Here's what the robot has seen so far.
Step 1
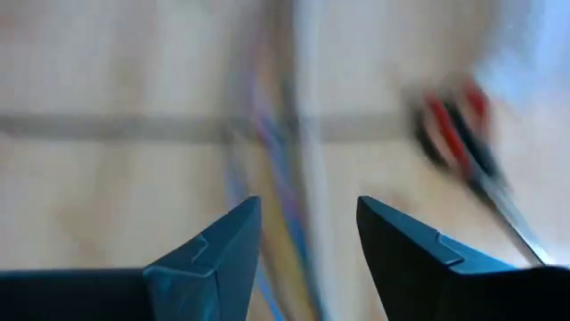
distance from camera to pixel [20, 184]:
17.0 cm.
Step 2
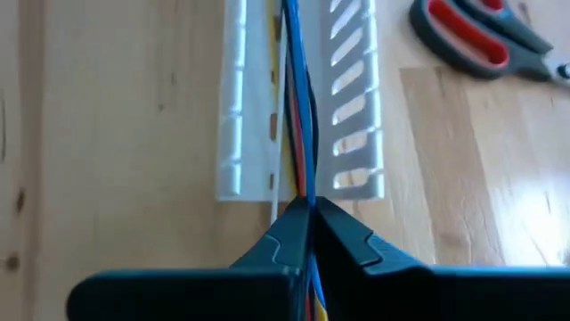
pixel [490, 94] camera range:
17.5 cm.
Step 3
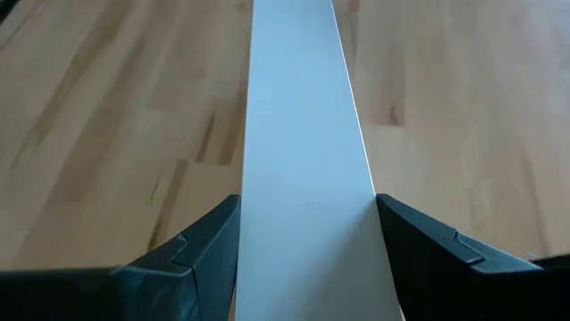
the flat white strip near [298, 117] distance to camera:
11.7 cm.
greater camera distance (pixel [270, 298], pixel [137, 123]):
Pixel [137, 123].
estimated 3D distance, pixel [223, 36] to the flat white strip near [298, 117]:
20.0 cm.
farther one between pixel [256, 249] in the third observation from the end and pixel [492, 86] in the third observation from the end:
Pixel [492, 86] in the third observation from the end.
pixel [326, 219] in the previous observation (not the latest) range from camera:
8.3 cm.
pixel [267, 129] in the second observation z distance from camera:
13.2 cm.
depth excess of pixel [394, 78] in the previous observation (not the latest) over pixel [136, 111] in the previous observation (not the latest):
3.8 cm.
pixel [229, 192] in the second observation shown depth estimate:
12.2 cm.
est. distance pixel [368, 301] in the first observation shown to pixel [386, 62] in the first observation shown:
18.2 cm.
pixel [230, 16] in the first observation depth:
21.6 cm.
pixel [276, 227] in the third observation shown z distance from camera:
9.2 cm.
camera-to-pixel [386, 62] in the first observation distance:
23.5 cm.
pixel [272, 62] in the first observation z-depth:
21.6 cm.
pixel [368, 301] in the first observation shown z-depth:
19.6 cm.
